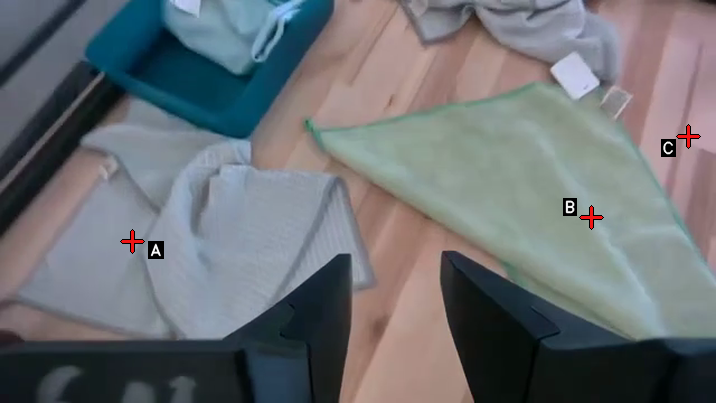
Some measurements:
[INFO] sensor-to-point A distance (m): 0.374
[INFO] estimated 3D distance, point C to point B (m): 0.166
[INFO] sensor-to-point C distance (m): 0.411
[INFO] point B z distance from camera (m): 0.378
